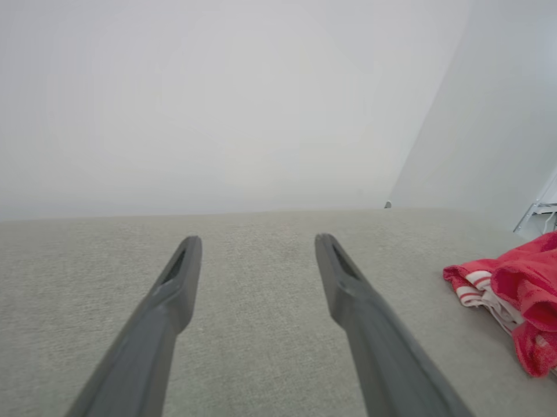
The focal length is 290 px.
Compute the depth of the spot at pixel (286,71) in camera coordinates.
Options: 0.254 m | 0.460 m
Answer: 0.460 m
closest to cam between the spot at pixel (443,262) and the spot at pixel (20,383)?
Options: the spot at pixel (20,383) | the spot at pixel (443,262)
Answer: the spot at pixel (20,383)
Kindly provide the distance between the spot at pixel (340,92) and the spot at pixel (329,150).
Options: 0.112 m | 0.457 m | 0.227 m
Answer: 0.112 m
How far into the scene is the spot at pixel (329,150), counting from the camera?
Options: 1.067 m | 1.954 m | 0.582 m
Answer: 0.582 m
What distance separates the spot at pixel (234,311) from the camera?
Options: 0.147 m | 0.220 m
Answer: 0.220 m
